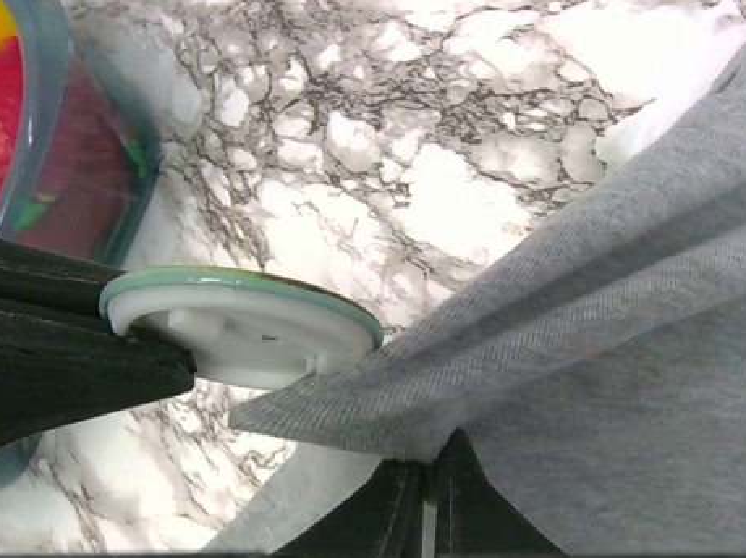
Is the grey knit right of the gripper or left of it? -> right
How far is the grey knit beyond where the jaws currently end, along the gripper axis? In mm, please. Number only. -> 45
